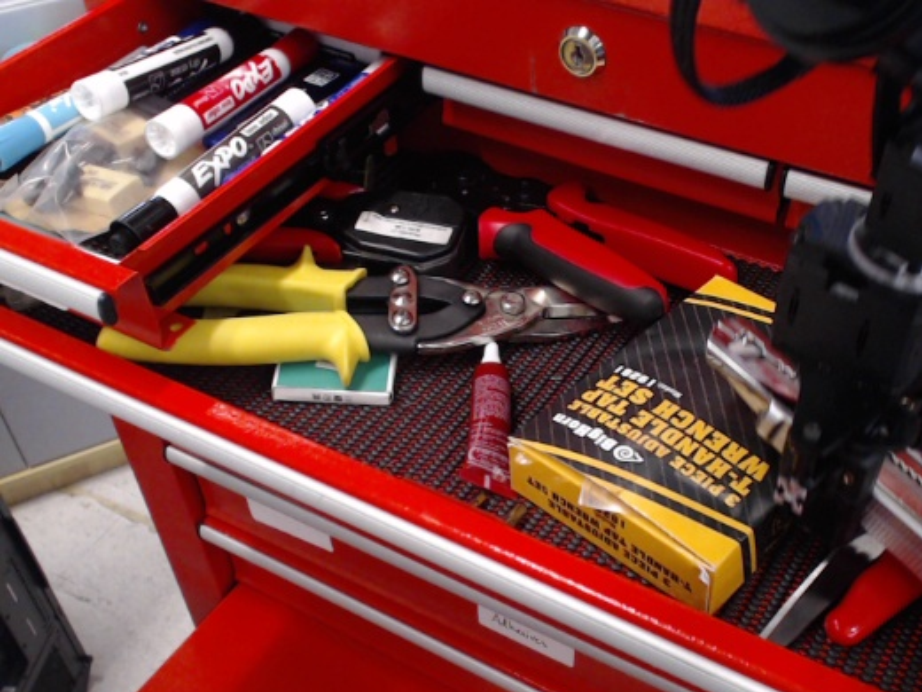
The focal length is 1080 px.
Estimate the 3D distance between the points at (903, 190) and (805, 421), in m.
0.073
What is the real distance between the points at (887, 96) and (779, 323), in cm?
8.1
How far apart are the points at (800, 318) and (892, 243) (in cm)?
4.2
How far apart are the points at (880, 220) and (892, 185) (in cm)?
1.2
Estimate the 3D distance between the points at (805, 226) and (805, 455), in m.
0.069
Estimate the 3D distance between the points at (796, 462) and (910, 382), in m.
0.046
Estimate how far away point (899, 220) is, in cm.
30.0
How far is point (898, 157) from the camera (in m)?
0.291
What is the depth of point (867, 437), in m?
0.356
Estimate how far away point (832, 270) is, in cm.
32.0
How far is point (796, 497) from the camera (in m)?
0.332
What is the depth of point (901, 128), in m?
0.294
